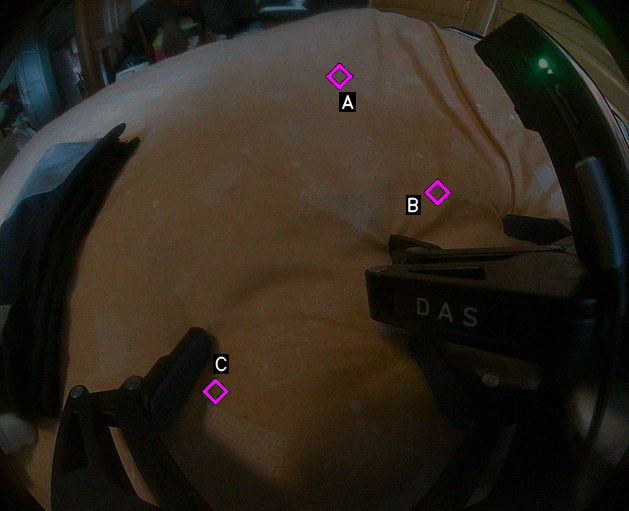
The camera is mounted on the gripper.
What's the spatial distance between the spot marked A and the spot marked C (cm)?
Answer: 35.0
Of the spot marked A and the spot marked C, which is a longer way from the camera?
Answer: spot marked A
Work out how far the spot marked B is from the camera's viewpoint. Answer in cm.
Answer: 13.6
